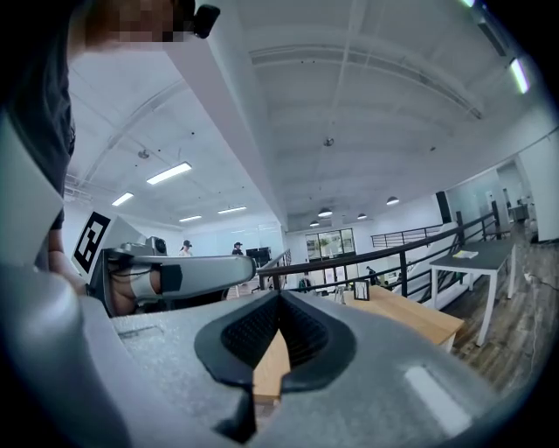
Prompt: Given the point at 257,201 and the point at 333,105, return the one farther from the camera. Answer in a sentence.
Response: Measured from the camera, the farther of the point at 257,201 and the point at 333,105 is the point at 257,201.

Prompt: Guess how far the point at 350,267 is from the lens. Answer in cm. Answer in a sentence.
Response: The depth of the point at 350,267 is 806 cm.

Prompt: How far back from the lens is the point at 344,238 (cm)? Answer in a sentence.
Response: From where the picture was taken, the point at 344,238 is about 709 cm away.

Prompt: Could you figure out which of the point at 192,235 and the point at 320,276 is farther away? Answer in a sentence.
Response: Comparing how far the point at 192,235 and the point at 320,276 are from the camera, the farther is the point at 320,276.

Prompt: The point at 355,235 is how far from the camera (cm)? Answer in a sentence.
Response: The estimated depth of the point at 355,235 from the camera is 700 cm.

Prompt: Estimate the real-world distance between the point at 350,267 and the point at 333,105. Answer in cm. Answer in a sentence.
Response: The point at 350,267 and the point at 333,105 are 889 cm apart.

